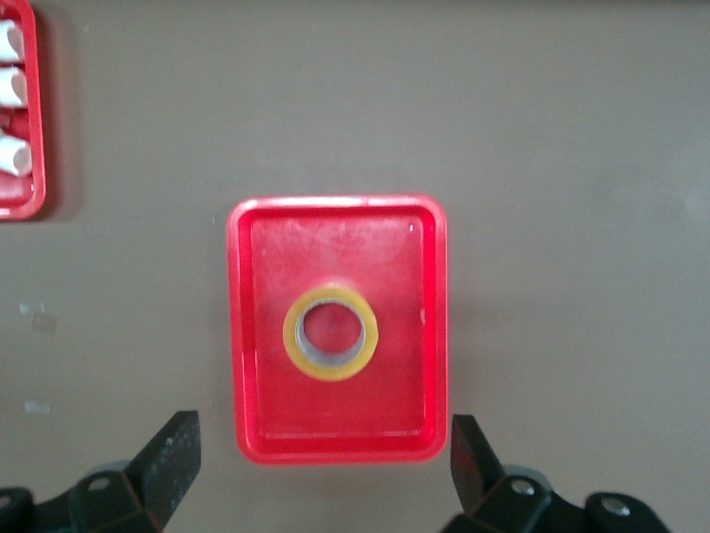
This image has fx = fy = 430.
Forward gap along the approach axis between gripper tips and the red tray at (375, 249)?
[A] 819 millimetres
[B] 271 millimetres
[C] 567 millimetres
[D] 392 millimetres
[D] 392 millimetres
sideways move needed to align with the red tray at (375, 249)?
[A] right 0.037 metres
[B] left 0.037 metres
[A] right 0.037 metres
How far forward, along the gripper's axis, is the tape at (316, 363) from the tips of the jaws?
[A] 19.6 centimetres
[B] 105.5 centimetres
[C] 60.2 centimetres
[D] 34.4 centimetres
[D] 34.4 centimetres
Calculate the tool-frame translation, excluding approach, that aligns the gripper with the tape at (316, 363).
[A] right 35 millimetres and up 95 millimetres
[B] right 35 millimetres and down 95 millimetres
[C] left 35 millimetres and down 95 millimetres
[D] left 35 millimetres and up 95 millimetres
[C] left 35 millimetres and down 95 millimetres
